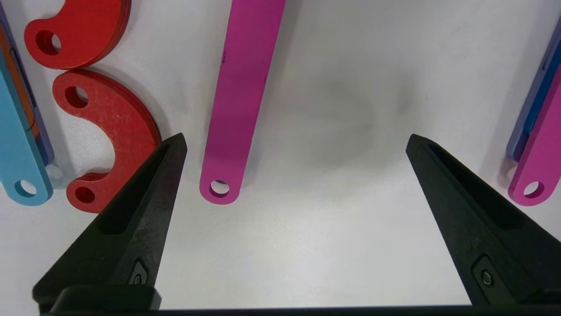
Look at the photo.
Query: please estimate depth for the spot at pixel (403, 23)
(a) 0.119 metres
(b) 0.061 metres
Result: (a)
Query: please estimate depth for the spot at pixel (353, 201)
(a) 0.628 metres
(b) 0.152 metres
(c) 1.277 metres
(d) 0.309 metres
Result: (b)
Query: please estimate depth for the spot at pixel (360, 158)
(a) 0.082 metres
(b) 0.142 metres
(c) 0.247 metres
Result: (b)
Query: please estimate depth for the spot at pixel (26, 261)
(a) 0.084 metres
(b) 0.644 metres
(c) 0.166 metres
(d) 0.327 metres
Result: (c)
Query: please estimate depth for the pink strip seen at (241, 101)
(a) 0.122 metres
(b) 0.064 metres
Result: (a)
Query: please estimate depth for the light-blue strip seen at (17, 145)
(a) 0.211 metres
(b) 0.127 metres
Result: (b)
